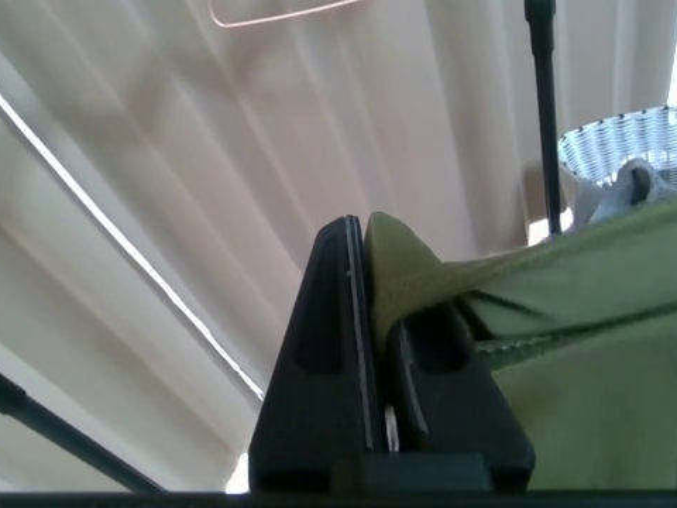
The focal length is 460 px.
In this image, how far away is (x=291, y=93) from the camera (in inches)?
28.66

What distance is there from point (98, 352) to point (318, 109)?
548 mm

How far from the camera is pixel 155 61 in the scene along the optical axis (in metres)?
0.61

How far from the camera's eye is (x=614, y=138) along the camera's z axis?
868mm

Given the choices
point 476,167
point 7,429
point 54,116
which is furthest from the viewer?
point 476,167

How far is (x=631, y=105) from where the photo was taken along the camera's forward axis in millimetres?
1165

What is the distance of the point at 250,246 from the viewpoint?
2.700 feet

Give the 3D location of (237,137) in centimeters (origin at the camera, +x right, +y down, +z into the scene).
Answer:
(-16.0, -18.3, 71.7)

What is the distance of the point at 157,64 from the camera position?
614mm

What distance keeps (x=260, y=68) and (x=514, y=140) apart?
0.61m

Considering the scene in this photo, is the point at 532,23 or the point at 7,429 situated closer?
the point at 532,23

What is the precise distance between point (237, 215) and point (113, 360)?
0.33m

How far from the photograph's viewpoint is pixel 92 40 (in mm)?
563

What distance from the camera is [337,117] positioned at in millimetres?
790

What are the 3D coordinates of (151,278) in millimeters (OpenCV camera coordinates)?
(-312, 41, 751)

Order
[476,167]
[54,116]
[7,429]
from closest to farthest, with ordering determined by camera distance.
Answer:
1. [54,116]
2. [7,429]
3. [476,167]

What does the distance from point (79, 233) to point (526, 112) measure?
2.960ft

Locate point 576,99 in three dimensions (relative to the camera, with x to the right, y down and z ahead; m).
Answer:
(0.540, -0.353, 1.055)

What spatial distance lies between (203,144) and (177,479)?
74.3 cm

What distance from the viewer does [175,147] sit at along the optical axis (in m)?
0.68

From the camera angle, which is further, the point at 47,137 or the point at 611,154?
the point at 611,154

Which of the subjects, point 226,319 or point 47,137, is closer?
point 47,137

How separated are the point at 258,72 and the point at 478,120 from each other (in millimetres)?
485
